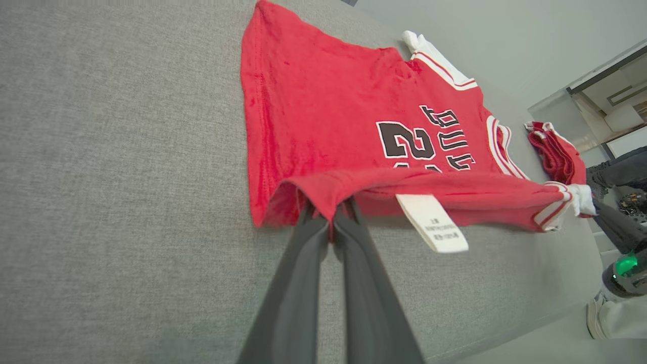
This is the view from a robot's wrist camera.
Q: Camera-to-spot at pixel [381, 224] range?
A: 0.223 m
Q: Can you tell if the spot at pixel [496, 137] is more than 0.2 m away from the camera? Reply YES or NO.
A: YES
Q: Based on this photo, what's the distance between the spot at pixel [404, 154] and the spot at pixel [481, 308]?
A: 0.188 m
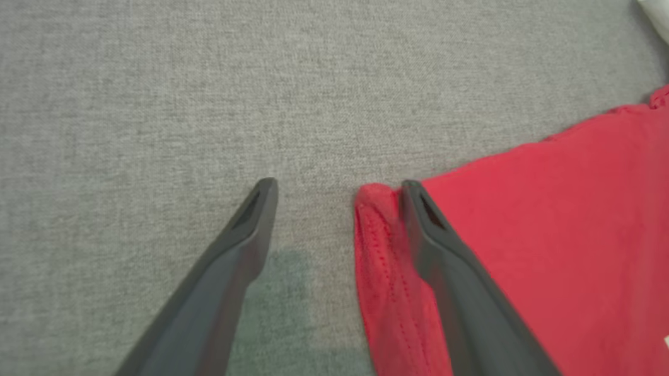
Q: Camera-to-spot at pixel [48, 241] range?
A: 0.089 m
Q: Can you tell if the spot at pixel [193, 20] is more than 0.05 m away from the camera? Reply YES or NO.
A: YES
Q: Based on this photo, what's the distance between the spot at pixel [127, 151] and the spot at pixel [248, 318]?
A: 0.069 m
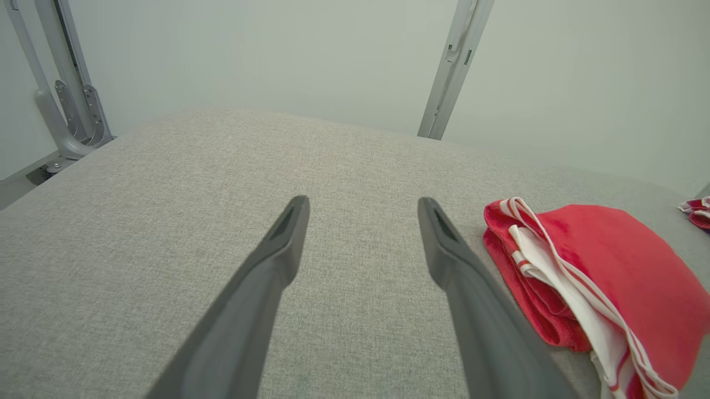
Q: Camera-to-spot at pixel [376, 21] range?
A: 0.652 m
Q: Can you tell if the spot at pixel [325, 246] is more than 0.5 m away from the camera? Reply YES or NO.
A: NO
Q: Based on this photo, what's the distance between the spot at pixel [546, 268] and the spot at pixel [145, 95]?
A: 1.025 m
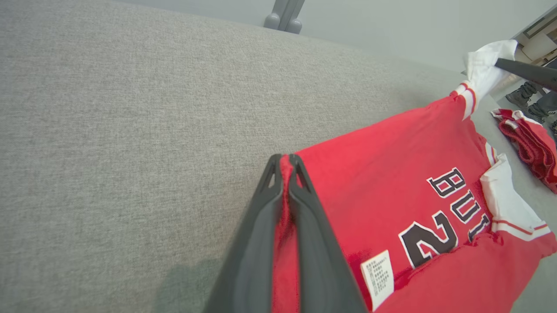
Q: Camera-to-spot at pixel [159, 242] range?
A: 0.127 m
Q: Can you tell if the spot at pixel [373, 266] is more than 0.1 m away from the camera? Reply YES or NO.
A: YES
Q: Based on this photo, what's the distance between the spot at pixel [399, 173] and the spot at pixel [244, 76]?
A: 0.189 m
